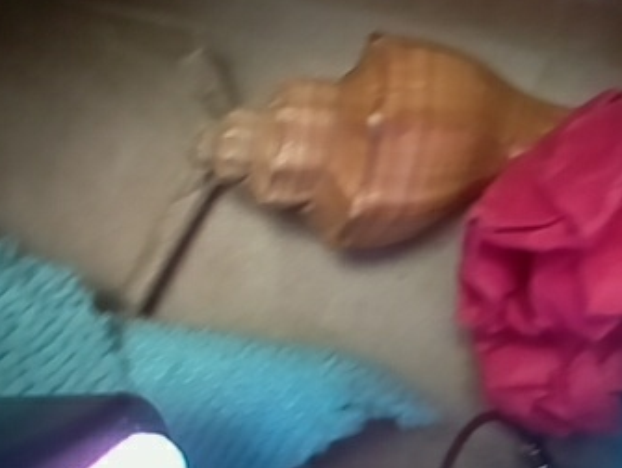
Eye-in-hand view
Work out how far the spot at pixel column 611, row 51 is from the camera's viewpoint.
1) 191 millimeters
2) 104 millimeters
2
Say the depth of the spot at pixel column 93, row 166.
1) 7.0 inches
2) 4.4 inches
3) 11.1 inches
2
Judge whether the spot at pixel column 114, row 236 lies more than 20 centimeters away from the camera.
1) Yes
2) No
2
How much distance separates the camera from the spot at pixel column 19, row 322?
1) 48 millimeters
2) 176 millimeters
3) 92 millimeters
3
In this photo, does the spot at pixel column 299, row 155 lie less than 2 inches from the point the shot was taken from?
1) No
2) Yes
1
